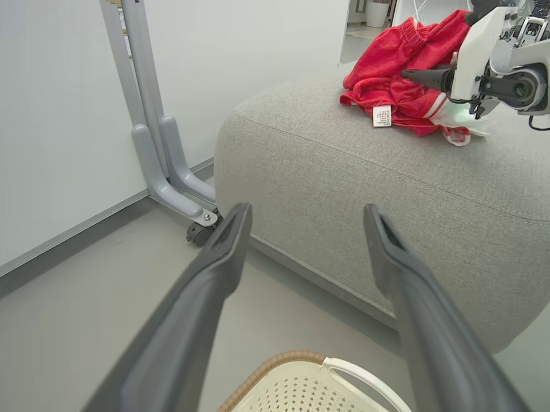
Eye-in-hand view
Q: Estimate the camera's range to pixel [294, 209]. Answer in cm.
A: Pixel [294, 209] sits about 47.0 cm away.
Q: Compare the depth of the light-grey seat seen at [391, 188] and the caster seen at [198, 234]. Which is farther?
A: Probably the caster.
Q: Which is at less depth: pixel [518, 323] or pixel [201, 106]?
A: Pixel [518, 323] is closest.
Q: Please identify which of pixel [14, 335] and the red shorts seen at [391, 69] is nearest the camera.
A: The red shorts seen at [391, 69] is closer to the camera.
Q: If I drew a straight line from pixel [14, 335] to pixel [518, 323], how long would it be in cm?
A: Straight line: 84.5 cm.
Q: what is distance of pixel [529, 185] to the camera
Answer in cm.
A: Somewhere near 31.9 cm.
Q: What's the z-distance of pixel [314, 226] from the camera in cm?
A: Pixel [314, 226] sits about 45.8 cm away.
